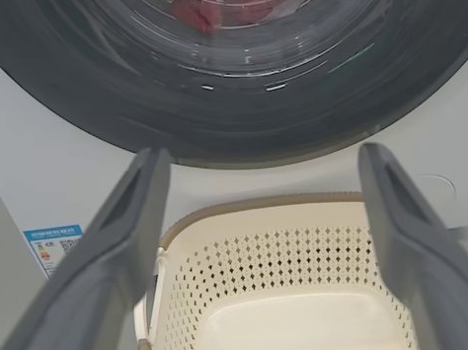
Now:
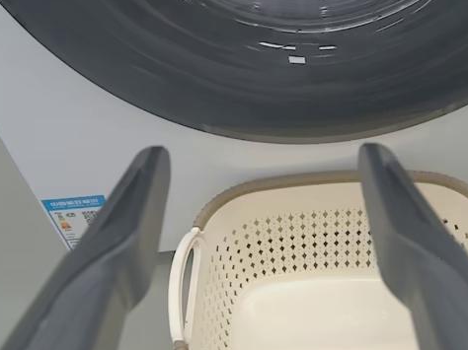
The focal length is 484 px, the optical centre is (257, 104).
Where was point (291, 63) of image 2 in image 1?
[238, 102]
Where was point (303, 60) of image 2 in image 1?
[248, 99]
